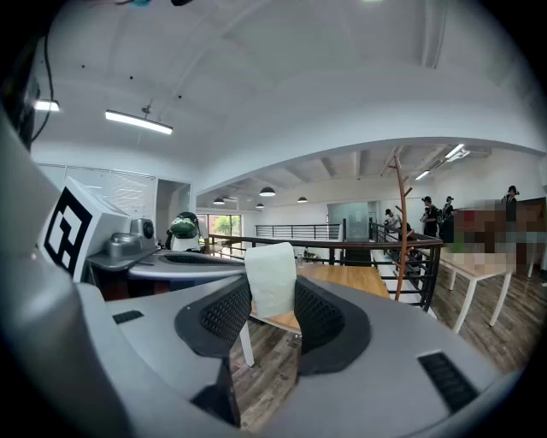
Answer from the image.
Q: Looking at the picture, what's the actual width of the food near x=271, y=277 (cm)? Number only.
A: 3.8
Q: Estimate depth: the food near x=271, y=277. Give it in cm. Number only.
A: 9.7
